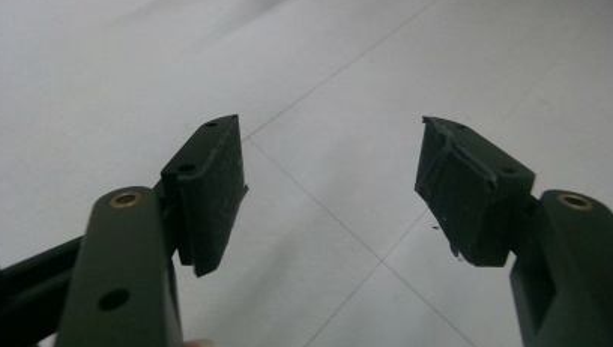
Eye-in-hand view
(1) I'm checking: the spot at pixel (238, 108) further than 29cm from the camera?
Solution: no
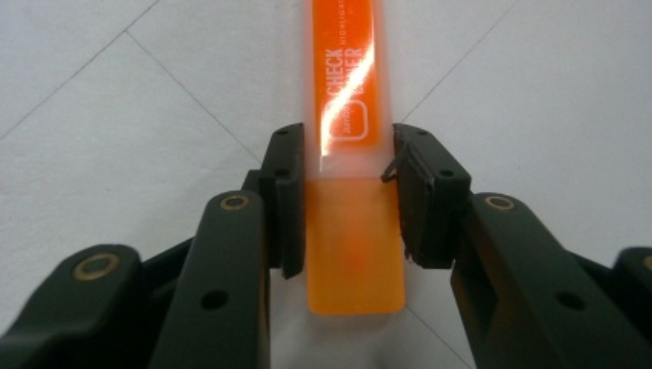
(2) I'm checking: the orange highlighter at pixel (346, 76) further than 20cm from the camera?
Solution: no
